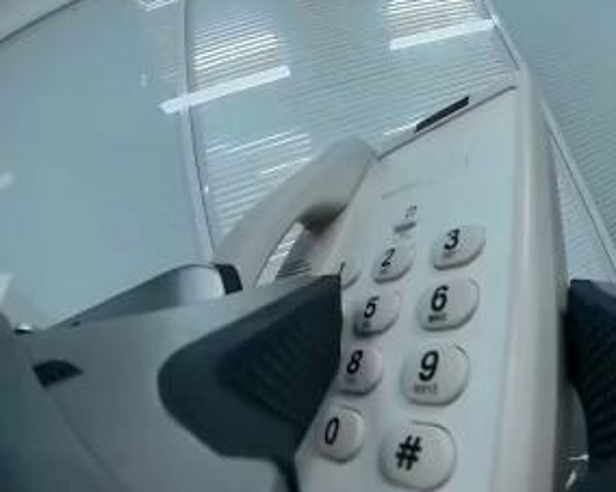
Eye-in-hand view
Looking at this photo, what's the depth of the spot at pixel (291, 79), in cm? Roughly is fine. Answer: ~96 centimeters
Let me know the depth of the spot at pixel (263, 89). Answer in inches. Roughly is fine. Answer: ~38 inches
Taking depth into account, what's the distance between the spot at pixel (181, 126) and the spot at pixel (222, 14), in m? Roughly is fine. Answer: ~0.42 meters
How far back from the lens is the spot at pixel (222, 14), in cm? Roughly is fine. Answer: ~102 centimeters
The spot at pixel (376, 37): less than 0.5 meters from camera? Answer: no
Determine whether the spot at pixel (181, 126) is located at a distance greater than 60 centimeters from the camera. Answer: yes
